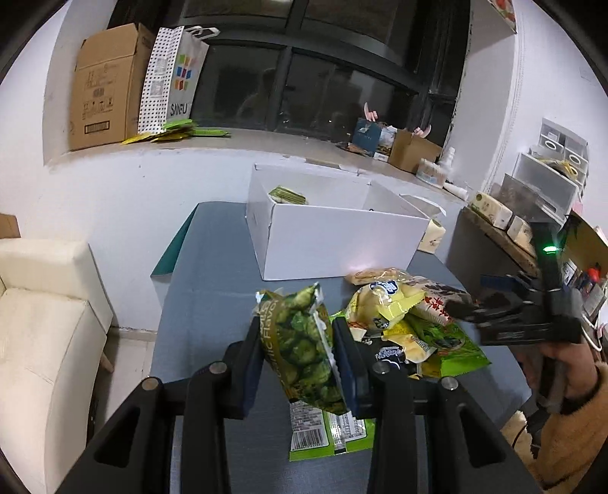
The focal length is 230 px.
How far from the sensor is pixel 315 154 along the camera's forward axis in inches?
23.44

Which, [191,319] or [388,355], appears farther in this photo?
[191,319]

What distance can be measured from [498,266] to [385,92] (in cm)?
116.0

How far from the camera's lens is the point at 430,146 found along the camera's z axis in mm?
732

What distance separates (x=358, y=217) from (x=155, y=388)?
0.31m

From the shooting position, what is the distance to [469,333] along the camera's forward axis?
32.3 cm

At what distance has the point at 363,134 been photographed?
2.938 ft

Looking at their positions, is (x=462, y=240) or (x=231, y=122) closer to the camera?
(x=462, y=240)

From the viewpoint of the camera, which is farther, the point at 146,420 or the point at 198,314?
the point at 198,314

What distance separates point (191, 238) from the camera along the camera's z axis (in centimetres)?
38.5

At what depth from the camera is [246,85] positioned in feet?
2.57

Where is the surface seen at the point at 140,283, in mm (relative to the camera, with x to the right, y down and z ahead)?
(-505, 66, 615)

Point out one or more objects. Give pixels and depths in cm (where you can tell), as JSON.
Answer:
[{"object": "green pea snack bag", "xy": [300, 342], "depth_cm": 9.0}, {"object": "open white box", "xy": [334, 239], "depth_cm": 32.7}, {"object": "dotted paper bag", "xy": [173, 76]}, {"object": "brown cardboard carton", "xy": [106, 86]}, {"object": "blue-grey table", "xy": [205, 289], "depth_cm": 29.8}]

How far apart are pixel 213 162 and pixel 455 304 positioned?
0.52 metres

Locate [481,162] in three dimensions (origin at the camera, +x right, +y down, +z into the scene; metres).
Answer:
(0.705, -0.393, 0.641)

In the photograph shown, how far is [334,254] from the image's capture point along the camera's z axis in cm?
34.5

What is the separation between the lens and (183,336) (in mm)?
232

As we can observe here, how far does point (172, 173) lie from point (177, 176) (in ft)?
0.05
